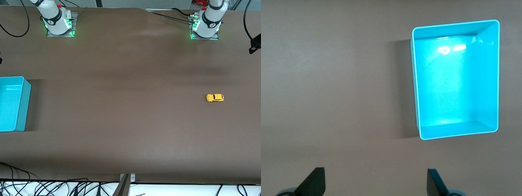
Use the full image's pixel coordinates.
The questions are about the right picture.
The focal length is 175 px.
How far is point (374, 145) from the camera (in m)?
0.63
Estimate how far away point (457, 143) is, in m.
0.64
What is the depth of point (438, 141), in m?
0.63
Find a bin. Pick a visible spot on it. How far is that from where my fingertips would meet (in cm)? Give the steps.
Where the fingertips would meet: at (378, 172), depth ≈ 16.4 cm
Bin: at (490, 81), depth ≈ 53.1 cm
Ahead = object depth − fingertip depth = 53.1 − 16.4 = 36.7 cm
Right of the fingertips ≈ 31.9 cm
Down from the fingertips ≈ -14.4 cm
Total distance = √(ahead² + right² + down²) = √(36.7² + 31.9² + (-14.4)²) = 50.7 cm
